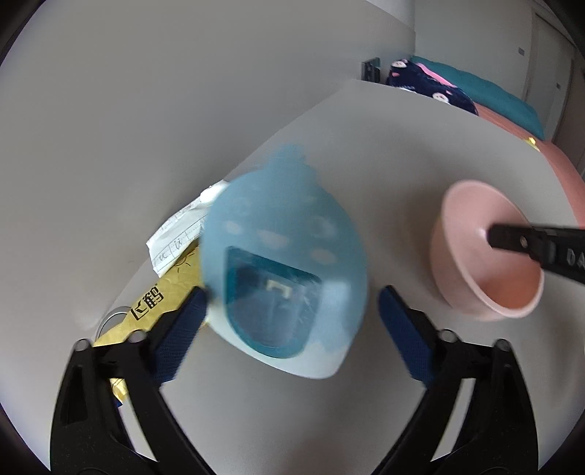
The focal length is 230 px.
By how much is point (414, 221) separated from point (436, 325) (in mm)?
80

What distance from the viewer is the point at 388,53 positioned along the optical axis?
564 mm

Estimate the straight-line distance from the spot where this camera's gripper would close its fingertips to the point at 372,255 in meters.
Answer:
0.06

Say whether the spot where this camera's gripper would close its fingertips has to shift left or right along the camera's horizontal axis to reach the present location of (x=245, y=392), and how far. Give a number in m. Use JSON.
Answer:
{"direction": "left", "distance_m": 0.026}

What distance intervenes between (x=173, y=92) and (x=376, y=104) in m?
0.30

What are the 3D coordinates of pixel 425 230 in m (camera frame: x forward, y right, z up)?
(0.150, 0.099, 0.003)

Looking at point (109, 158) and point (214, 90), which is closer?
point (109, 158)

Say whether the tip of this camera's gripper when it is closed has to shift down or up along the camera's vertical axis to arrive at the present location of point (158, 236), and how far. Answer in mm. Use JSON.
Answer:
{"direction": "up", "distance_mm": 33}

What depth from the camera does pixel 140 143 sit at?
4.73 inches

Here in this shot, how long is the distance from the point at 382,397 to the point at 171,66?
0.804 feet

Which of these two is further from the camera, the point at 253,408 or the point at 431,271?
the point at 431,271

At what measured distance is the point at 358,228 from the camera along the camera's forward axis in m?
0.16

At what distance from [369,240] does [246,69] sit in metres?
0.19

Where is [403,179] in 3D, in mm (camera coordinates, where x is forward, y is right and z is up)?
(185, 100, 50)

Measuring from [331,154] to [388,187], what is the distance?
69mm

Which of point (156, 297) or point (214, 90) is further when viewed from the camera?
point (214, 90)

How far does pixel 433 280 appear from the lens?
126 mm

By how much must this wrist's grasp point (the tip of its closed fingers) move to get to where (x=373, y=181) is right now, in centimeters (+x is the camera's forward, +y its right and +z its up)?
(5.5, 7.0, 8.0)

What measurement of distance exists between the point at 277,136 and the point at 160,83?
15.4 cm

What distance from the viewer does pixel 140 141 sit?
11.9 cm

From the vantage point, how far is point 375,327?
0.372ft

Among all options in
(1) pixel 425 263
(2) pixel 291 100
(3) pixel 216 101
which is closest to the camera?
(1) pixel 425 263

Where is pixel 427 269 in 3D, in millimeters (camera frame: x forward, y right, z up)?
(131, 89, -24)

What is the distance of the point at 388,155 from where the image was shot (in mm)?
210

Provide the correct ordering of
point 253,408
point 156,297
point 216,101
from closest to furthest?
point 253,408, point 156,297, point 216,101

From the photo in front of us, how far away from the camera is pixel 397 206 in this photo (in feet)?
0.55

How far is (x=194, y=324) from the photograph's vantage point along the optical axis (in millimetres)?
91
